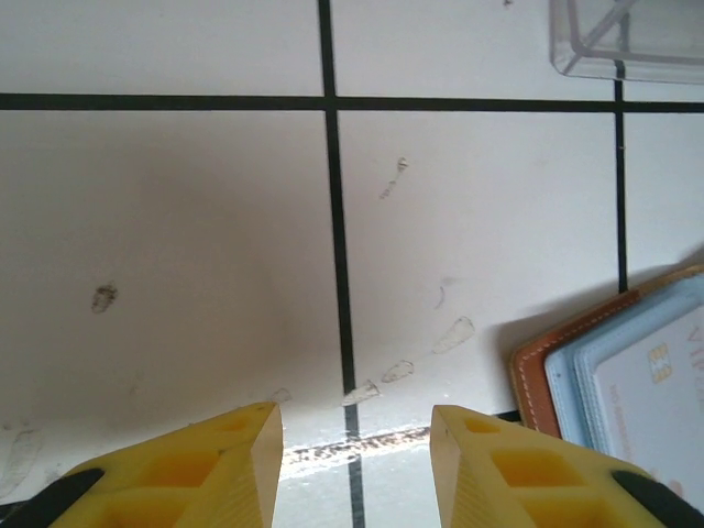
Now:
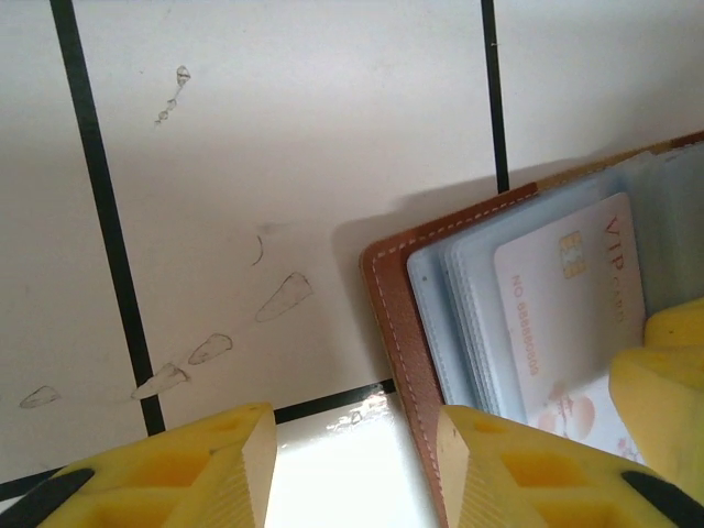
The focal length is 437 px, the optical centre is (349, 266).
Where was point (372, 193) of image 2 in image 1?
[524, 258]
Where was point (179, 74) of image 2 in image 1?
[400, 163]
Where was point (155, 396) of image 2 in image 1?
[355, 405]
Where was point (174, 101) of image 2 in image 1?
[394, 183]
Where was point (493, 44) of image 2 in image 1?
[621, 147]
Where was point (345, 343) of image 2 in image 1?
[494, 376]
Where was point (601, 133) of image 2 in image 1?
[702, 220]
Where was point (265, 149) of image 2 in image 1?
[452, 220]
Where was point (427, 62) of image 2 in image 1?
[572, 160]
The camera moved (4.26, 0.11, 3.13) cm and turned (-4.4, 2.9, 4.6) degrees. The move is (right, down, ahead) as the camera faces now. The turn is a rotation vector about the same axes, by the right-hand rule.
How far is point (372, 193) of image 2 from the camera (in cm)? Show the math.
Match in image 1: (524, 258)
Lens distortion: small
Without the rotation = (524, 258) rotated by (4.4, -2.9, -4.6) degrees = (497, 212)
Shift in x = 497 − 372 = 125 px
Pixels from centre = 497 − 349 = 148 px
Depth = (focal length × move right − pixels from centre × move ahead) / shift = (437 × 4.26 − 148 × 3.13) / 125 = (1861.62 − 463.24) / 125 = 1398.38 / 125 = 11.2 cm
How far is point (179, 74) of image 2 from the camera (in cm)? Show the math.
Match in image 1: (400, 163)
Lens distortion: small
Without the rotation = (400, 163) rotated by (4.4, -2.9, -4.6) degrees = (369, 124)
Shift in x = 369 − 179 = 190 px
Pixels from centre = 369 − 349 = 20 px
Depth = (focal length × move right − pixels from centre × move ahead) / shift = (437 × 4.26 − 20 × 3.13) / 190 = (1861.62 − 62.6) / 190 = 1799.02 / 190 = 9.5 cm
